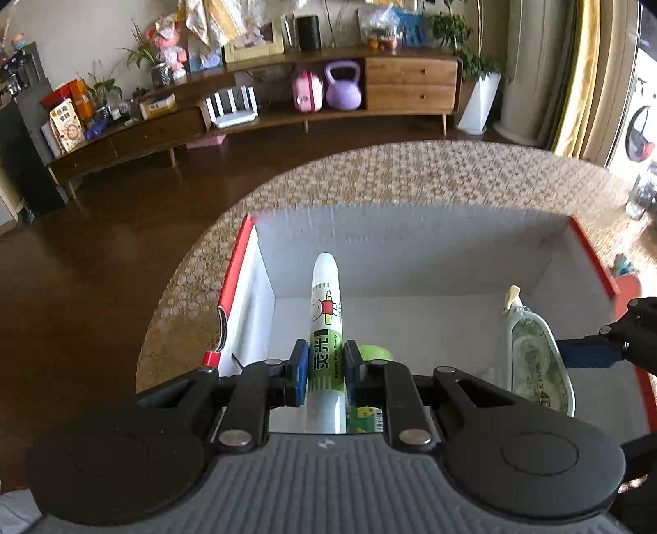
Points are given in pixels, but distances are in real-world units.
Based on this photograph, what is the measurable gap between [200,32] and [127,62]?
470mm

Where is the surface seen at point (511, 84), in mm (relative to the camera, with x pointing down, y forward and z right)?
(-1088, 1279, 1071)

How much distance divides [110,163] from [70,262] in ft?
2.078

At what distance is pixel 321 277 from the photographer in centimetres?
17.3

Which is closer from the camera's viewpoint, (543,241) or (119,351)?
(543,241)

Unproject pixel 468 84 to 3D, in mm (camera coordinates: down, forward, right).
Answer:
(-998, 1271, 754)

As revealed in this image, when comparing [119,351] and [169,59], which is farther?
[169,59]

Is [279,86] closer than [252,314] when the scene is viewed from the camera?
No

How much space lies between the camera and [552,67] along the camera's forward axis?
1.017 m

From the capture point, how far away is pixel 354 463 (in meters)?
0.052

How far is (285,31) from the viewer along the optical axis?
4.109 ft

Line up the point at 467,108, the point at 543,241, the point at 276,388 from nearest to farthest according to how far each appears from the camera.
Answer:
1. the point at 276,388
2. the point at 543,241
3. the point at 467,108

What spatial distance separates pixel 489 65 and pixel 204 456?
1837 millimetres

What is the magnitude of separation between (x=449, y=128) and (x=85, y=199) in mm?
2324

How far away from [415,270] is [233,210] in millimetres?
264

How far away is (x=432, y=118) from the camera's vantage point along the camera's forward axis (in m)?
1.630

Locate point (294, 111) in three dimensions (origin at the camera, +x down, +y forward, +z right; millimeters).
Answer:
(-854, 1456, -164)

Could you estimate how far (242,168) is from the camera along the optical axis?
1.447m

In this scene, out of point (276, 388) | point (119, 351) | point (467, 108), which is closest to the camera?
point (276, 388)

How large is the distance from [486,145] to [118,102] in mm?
2000

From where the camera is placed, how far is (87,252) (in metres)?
1.184

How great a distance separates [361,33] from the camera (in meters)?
1.253

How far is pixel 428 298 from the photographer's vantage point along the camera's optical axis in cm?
28.2
